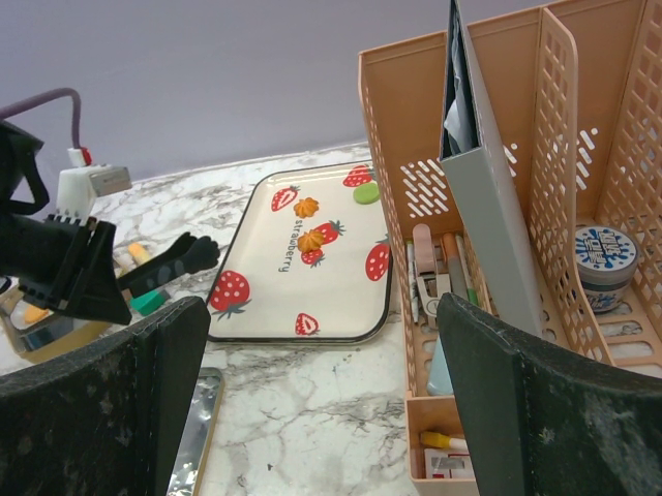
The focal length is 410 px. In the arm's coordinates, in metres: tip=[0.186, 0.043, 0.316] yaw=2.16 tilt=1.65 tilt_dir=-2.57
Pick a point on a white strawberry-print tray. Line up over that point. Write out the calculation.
White strawberry-print tray: pixel (274, 293)
Where the gripper would land: (408, 478)
Error right in the picture ≈ -0.166 m
Error up in the picture ≈ 0.272 m
Picture right, in the arm's axes = (cos(yaw), sin(yaw)) = (cos(2.16), sin(2.16)) = (-0.556, 0.831)
Picture up, in the arm's axes = (-sin(yaw), cos(yaw)) = (-0.831, -0.556)
Move = error right × picture right + error up × picture up = -0.166 × (-0.556, 0.831) + 0.272 × (-0.831, -0.556) = (-0.134, -0.289) m
Target = tip + move = (0.186, 0.043) + (-0.134, -0.289) = (0.052, -0.246) m
Length of the move = √((-0.134)² + (-0.289)²) = 0.319 m
Lined up before the move (within 0.02 m)? 0.319 ≥ 0.02, so no
